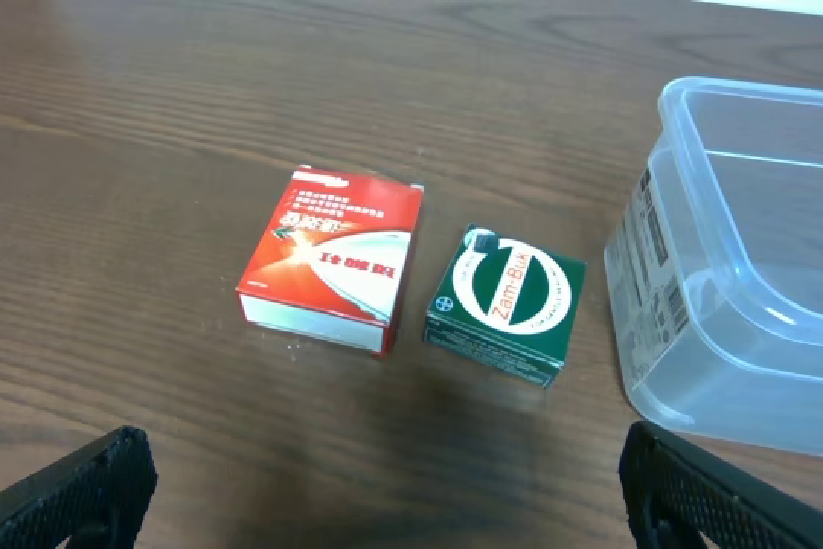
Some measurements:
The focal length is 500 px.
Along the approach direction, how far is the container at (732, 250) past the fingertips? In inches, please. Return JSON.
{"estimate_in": 2.8}
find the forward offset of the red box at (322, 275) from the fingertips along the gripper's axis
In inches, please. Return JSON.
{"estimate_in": 5.2}
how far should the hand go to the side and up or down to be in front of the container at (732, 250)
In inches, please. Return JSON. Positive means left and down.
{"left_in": -4.4, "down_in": -0.5}
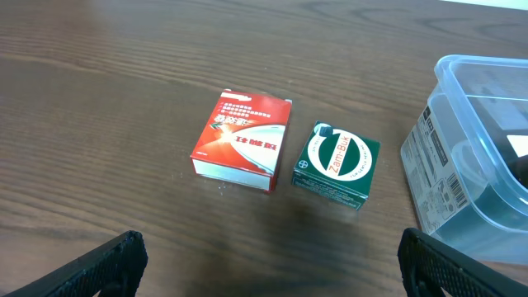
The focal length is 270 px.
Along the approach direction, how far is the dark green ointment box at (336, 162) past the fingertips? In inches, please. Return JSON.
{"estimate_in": 5.0}
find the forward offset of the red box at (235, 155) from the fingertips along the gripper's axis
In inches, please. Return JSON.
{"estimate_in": 5.0}
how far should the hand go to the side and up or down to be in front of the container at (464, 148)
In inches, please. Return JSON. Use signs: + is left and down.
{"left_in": -4.8, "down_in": -0.1}
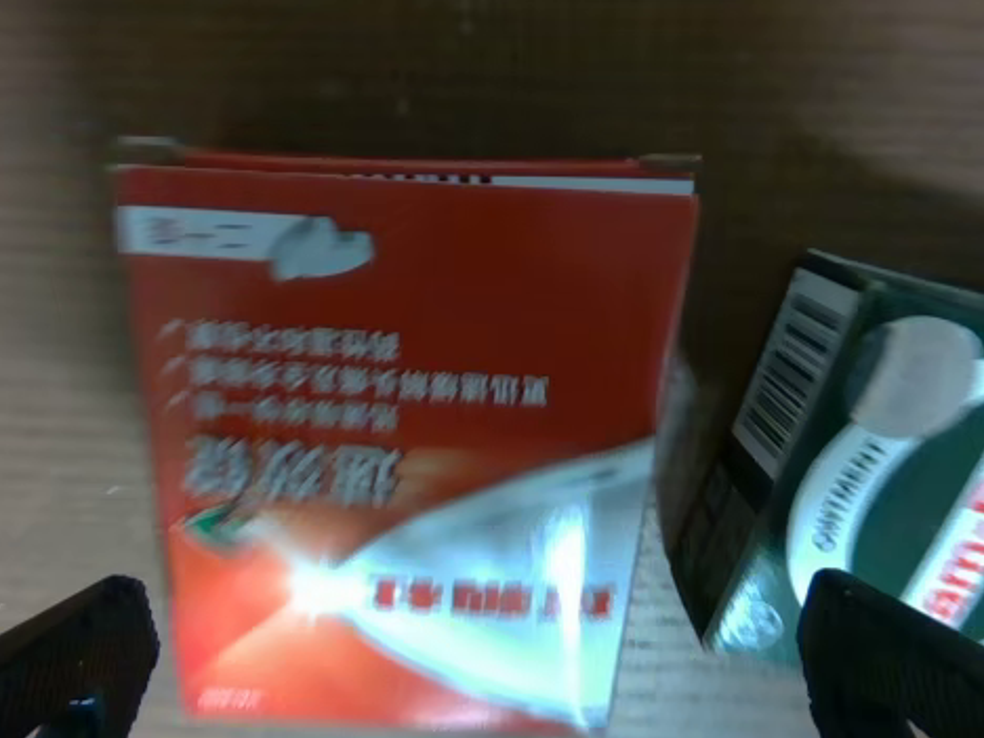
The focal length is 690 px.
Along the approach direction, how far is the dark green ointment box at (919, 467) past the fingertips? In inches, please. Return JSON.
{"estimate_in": 0.3}
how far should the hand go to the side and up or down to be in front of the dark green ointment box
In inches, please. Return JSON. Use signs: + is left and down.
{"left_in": -2.6, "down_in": -0.7}
